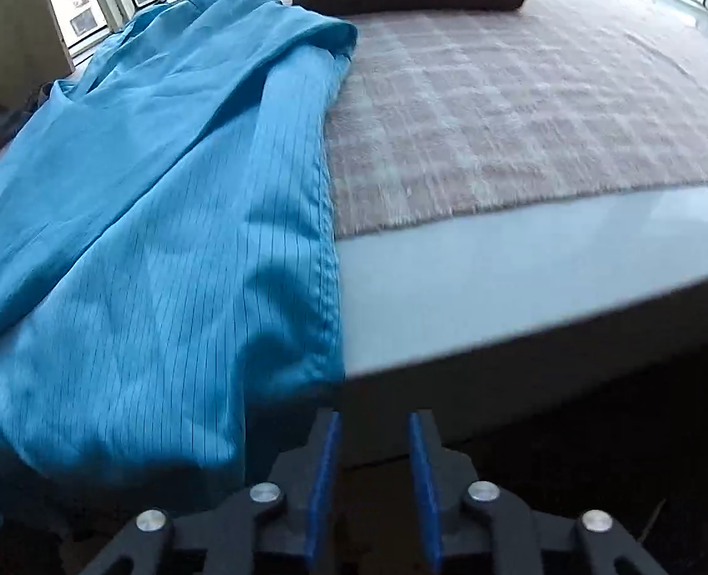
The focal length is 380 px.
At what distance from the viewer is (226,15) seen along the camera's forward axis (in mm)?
322

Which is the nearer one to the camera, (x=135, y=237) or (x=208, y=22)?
(x=135, y=237)

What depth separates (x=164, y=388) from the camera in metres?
0.131

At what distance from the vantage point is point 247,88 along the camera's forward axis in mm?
231

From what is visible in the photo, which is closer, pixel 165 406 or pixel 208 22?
pixel 165 406

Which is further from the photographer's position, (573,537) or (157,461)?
(157,461)

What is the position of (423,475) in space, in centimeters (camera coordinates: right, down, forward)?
(1.6, 4.3, 7.9)

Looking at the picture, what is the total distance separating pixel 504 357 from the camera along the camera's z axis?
15.7 cm

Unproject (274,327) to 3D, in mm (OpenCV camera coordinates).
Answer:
(-29, 14, 136)

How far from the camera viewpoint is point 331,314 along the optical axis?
0.477 ft

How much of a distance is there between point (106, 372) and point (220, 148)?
0.455ft

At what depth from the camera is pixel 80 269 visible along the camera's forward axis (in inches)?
6.34

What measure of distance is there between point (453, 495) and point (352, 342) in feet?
0.291

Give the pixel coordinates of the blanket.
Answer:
(528,110)

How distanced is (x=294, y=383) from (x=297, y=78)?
189mm

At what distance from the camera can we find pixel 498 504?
0.065 m

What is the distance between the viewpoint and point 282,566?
5.8 cm

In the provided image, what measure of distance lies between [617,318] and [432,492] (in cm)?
14.2
